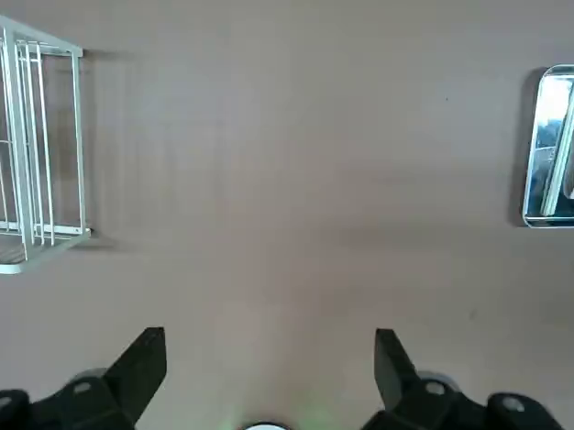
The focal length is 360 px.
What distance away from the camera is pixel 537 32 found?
0.556m

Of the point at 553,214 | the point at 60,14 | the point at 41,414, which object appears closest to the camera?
the point at 41,414

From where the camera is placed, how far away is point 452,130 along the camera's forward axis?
23.26 inches

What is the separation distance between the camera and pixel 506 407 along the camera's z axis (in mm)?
86

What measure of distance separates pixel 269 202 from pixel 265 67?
22.1cm

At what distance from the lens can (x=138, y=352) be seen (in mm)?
118

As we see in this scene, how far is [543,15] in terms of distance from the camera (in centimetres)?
55.1

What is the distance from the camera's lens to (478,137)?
1.942 ft

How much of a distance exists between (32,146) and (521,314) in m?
0.924

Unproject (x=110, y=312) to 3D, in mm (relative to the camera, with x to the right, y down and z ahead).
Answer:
(-335, 185, 674)

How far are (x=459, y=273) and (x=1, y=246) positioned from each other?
83.0cm

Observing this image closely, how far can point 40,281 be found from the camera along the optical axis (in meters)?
0.663

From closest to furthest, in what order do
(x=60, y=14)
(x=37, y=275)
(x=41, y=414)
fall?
1. (x=41, y=414)
2. (x=60, y=14)
3. (x=37, y=275)

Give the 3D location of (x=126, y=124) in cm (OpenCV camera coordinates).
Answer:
(-26.9, -15.3, 59.9)

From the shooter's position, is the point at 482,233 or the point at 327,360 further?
the point at 327,360

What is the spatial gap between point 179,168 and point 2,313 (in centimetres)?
45.2

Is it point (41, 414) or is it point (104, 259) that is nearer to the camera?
point (41, 414)

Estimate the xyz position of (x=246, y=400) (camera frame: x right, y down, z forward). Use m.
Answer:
(-0.082, 0.373, 0.709)

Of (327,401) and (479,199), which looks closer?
(479,199)

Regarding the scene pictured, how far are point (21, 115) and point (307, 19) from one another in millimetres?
426

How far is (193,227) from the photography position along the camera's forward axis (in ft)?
2.084

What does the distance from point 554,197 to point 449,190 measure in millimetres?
178

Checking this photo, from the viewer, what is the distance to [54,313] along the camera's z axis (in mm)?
676
